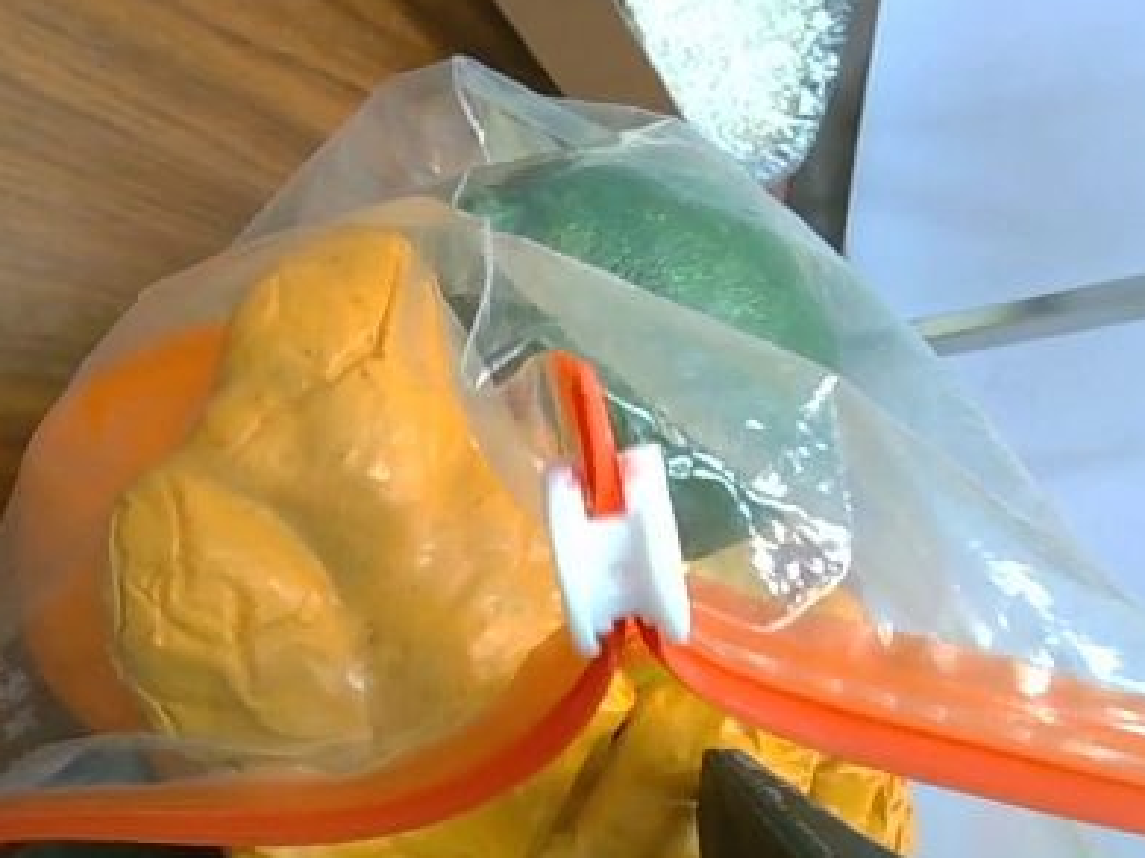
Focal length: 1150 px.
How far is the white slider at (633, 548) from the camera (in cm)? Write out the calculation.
Real size ≈ 1.2 cm
Edges: (557, 563), (678, 540)
Apparent size = √((678 − 557)² + (563 − 540)²) = 123 px
Depth = focal length × real size / apparent size = 1150 × 1.2 / 123 = 11.2 cm
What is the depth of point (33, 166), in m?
0.219
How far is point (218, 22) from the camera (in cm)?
26.2
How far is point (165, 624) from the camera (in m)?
0.134
